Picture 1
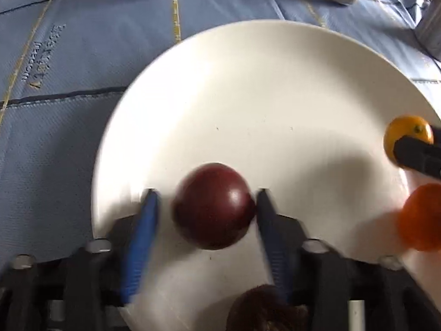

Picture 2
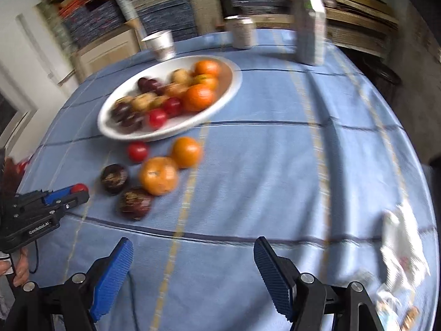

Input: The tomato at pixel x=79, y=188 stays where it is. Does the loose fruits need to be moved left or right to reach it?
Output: left
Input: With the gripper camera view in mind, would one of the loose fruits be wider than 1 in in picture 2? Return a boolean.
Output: true
